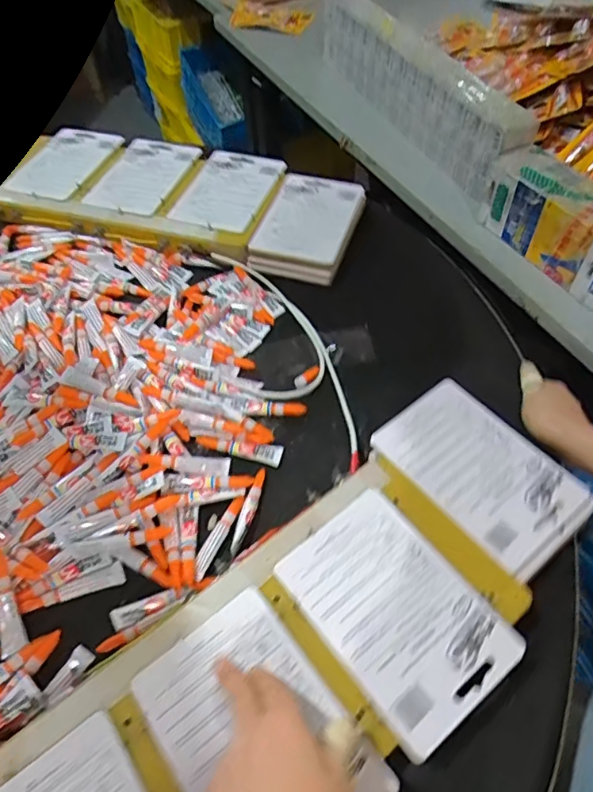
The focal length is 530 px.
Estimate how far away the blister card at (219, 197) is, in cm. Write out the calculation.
Edges: (167, 218), (285, 164)
Actual span ~ 17.9 cm
Span in pixels = sqrt((285 - 167)**2 + (218 - 164)**2) = 130 px
Distance from the camera = focal length * actual span / span in pixels = 530 * 17.9 / 130 = 73.0 cm
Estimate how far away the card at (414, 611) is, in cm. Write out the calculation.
Edges: (320, 527), (472, 712)
Actual span ~ 18.2 cm
Span in pixels = sqrt((472 - 320)**2 + (712 - 527)**2) = 239 px
Distance from the camera = focal length * actual span / span in pixels = 530 * 18.2 / 239 = 40.4 cm
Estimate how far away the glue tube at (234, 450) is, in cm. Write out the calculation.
Edges: (195, 437), (282, 458)
Actual span ~ 8.9 cm
Span in pixels = sqrt((282 - 195)**2 + (458 - 437)**2) = 89 px
Distance from the camera = focal length * actual span / span in pixels = 530 * 8.9 / 89 = 53.0 cm
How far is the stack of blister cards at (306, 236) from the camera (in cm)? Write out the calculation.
Edges: (327, 179), (284, 277)
Actual span ~ 14.3 cm
Span in pixels = sqrt((327 - 284)**2 + (277 - 179)**2) = 107 px
Distance from the camera = focal length * actual span / span in pixels = 530 * 14.3 / 107 = 70.8 cm
